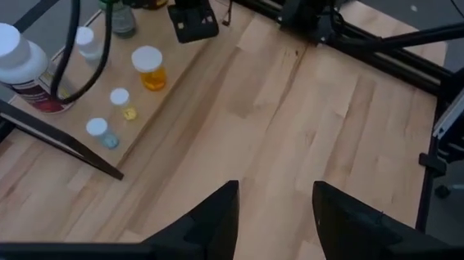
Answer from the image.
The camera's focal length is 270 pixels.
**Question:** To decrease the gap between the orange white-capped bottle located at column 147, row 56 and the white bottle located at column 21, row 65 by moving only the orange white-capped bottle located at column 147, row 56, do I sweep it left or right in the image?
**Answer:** left

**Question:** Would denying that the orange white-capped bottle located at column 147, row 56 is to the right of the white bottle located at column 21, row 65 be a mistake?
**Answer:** yes

